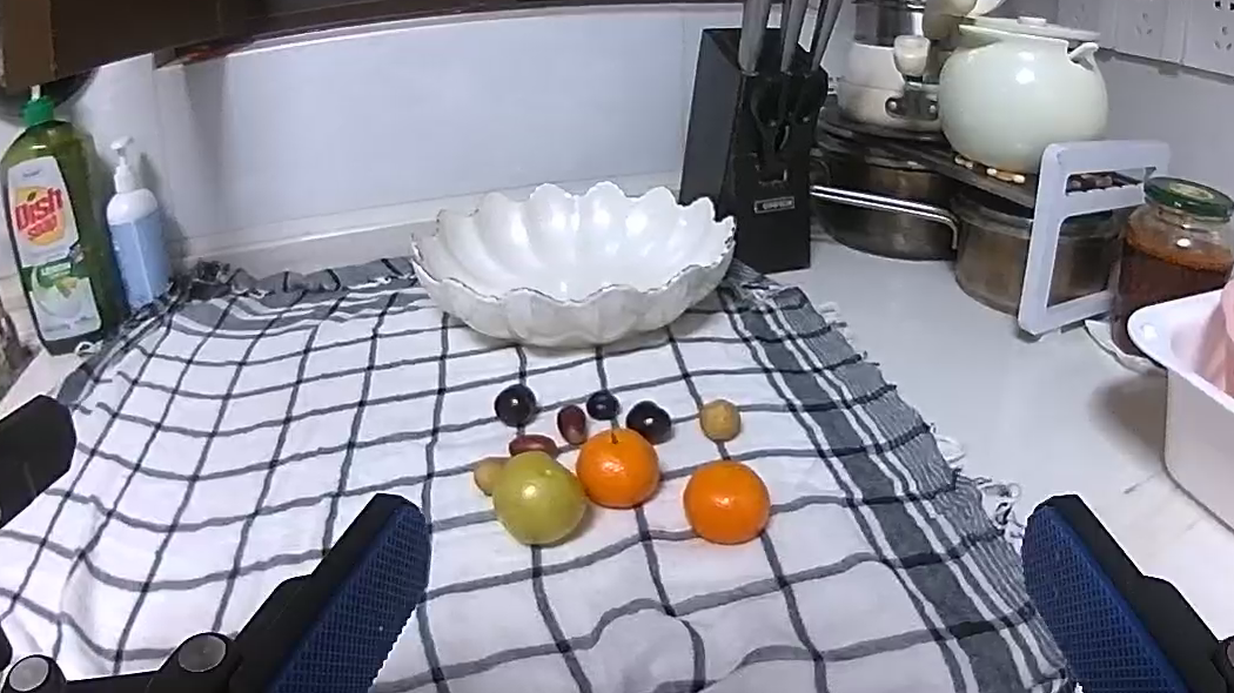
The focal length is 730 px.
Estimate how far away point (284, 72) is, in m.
0.615
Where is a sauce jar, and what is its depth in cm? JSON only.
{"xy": [1175, 251], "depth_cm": 49.4}
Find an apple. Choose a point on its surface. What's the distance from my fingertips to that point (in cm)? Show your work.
Where the fingertips would meet: at (732, 483), depth ≈ 12.9 cm
Apple: at (536, 495), depth ≈ 34.4 cm
Forward = object depth − fingertip depth = 34.4 − 12.9 = 21.5 cm
Right of the fingertips ≈ -9.6 cm
Down from the fingertips ≈ 6.9 cm
Straight-line distance = √(forward² + right² + down²) = √(21.5² + (-9.6)² + 6.9²) = 24.5 cm
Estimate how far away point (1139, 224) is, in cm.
52.5
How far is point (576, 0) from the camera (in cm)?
77.7
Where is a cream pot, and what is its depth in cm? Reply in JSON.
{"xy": [1019, 87], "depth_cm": 54.1}
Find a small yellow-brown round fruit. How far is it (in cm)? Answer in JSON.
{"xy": [718, 416], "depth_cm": 44.9}
